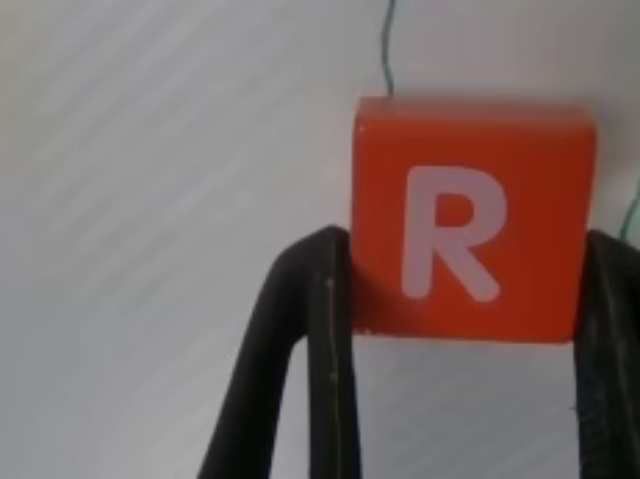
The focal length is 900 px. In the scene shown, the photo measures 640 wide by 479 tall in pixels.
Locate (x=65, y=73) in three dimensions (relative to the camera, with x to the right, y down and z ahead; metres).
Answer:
(-0.037, -0.024, 0.135)

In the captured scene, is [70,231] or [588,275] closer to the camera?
[588,275]

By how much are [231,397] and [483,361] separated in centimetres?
6.1

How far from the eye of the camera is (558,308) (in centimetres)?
11.4

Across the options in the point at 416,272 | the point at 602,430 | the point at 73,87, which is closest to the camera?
the point at 602,430

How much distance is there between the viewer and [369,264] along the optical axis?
0.115 meters

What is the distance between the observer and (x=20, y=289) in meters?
0.149

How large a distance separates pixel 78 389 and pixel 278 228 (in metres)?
0.046

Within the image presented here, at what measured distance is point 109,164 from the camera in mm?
140

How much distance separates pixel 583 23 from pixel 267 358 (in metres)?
0.065

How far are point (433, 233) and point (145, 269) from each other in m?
0.054

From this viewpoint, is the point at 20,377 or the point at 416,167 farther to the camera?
the point at 20,377

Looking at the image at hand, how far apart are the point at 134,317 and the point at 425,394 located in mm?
50

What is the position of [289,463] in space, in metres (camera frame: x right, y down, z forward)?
(-0.005, 0.040, 0.156)

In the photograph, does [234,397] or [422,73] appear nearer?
[234,397]

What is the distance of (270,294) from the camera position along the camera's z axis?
11.3cm

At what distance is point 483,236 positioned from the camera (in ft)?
0.367

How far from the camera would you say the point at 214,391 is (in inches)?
5.99

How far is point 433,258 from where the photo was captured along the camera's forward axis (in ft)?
0.373

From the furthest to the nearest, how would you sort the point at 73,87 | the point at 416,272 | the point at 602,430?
the point at 73,87 → the point at 416,272 → the point at 602,430

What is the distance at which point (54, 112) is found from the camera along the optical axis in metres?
0.137

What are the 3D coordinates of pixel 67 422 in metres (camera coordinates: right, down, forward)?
(-0.044, 0.032, 0.157)
